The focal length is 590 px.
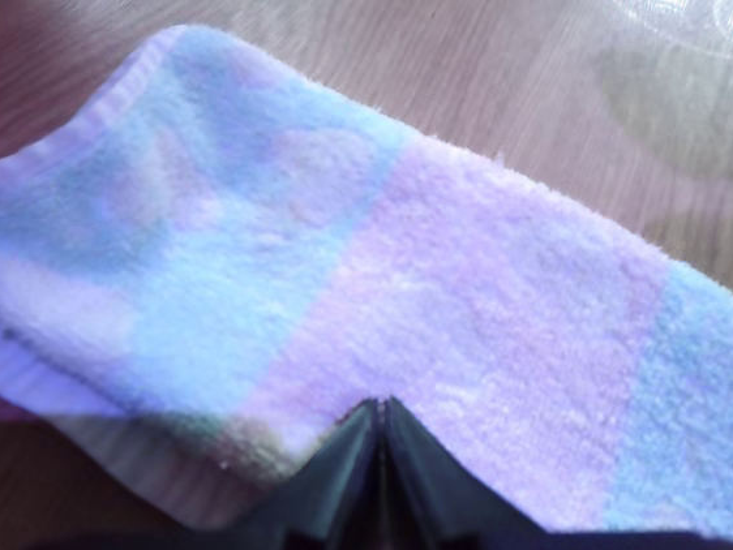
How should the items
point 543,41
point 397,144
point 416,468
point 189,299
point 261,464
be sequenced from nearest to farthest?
point 416,468 → point 261,464 → point 189,299 → point 397,144 → point 543,41

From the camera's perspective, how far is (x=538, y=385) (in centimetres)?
14.5

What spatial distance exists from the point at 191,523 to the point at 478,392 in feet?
0.232

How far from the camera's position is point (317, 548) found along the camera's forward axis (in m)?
0.070

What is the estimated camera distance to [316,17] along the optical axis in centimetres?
23.1

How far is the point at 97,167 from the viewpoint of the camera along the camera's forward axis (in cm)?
16.1

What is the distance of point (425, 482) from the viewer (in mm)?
91

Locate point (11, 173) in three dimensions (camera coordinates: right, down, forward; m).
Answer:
(-0.094, -0.027, 0.157)

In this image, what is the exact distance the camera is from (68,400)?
13.0 cm

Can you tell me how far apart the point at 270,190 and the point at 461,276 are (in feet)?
0.191

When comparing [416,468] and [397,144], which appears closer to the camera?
[416,468]

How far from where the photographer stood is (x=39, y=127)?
18.0 centimetres

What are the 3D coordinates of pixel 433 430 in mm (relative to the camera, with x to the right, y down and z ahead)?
(16, 36, 136)

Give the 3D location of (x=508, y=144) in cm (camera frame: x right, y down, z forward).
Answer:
(4.9, -4.5, 20.6)

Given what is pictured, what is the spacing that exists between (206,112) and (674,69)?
0.190 metres

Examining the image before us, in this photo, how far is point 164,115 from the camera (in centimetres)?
17.6

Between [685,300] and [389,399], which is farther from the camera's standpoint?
[685,300]

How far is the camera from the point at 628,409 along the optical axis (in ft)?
0.473

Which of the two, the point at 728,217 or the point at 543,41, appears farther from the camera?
the point at 543,41

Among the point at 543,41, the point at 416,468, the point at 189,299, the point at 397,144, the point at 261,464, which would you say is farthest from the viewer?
the point at 543,41

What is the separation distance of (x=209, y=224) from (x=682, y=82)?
0.199 meters

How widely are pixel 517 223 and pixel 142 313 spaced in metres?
0.102

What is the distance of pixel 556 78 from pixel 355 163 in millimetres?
105
